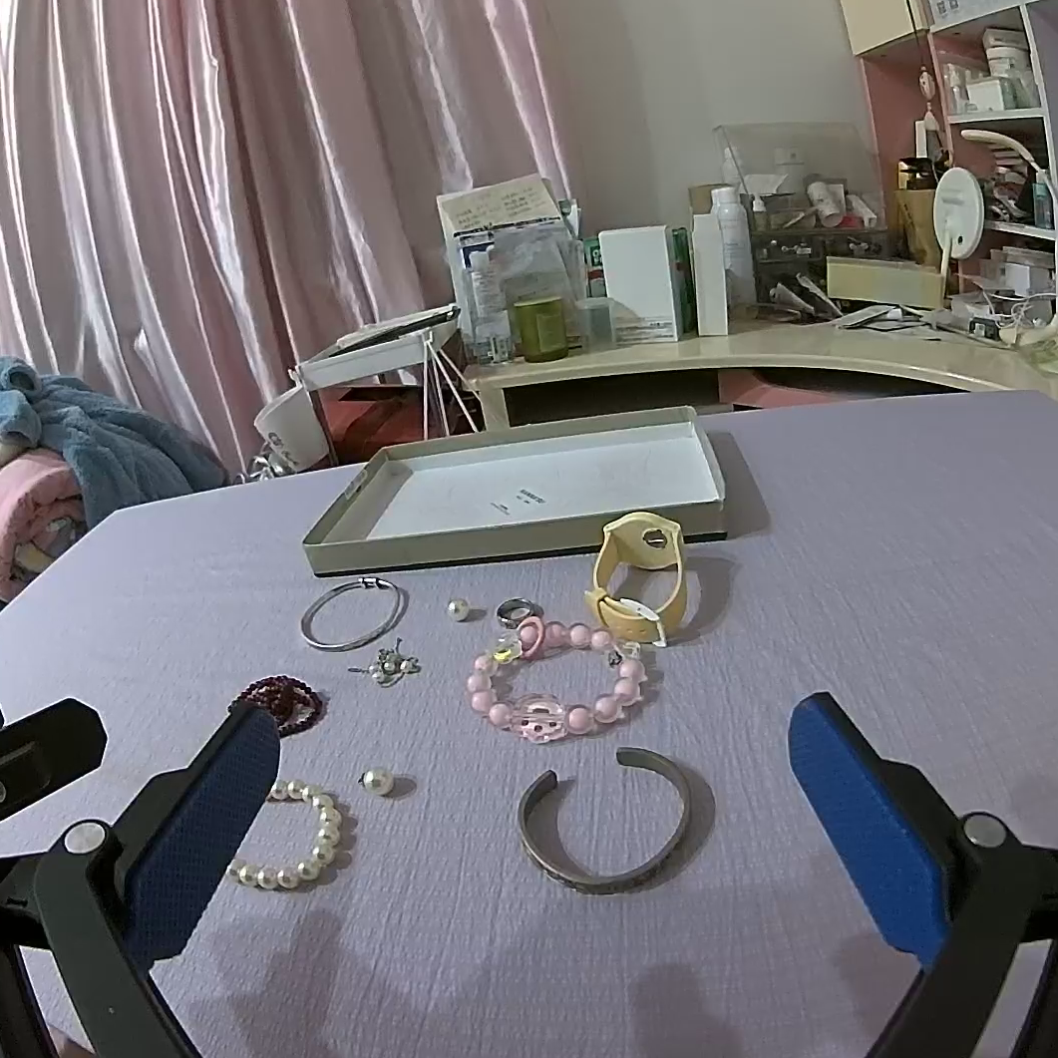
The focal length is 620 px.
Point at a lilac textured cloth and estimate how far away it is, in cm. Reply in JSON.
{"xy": [1026, 615], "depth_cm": 25.6}
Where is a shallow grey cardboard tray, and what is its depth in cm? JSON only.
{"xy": [699, 521], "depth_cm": 37.7}
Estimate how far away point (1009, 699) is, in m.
0.21
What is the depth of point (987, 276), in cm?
81.2
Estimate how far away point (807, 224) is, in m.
1.00
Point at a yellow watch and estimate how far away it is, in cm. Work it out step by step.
Pixel: (644, 538)
Edge pixels: (595, 565), (685, 589)
Span in pixels = sqrt((685 - 595)**2 + (589 - 565)**2) = 93 px
Physical span ~ 5.5 cm
Distance = focal length * physical span / span in pixels = 620 * 5.5 / 93 = 36.7 cm
